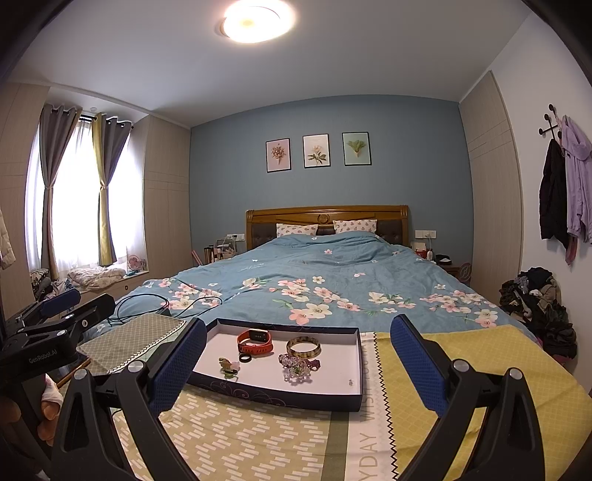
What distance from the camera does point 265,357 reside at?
37.1 cm

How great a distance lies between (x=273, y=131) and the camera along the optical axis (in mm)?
2456

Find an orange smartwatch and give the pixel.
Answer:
(255, 340)

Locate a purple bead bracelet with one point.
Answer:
(298, 365)

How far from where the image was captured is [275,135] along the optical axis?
8.066ft

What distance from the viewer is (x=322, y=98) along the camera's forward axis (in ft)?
7.374

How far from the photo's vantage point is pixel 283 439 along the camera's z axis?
19.6 centimetres

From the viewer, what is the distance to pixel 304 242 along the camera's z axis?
2136 millimetres

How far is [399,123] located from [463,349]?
102.14 inches

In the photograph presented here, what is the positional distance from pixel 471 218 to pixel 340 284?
2126 mm

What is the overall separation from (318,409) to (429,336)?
0.896ft

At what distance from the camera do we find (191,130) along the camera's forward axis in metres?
2.726

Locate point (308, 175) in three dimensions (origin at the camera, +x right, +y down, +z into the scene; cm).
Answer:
(12.4, -90.6, 244.5)

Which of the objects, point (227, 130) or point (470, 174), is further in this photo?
point (227, 130)

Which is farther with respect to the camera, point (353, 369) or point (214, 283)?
point (214, 283)

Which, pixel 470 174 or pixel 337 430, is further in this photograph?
pixel 470 174

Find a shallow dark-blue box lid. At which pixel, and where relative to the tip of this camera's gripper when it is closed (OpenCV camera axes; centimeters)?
[281,398], offset (-2.1, 14.3, 11.8)

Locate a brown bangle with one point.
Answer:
(303, 347)

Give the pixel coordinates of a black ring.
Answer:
(245, 358)

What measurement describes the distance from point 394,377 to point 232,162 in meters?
2.897

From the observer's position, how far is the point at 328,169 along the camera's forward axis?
7.807ft

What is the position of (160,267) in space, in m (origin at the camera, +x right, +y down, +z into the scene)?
(-1.657, 0.138, 2.397)
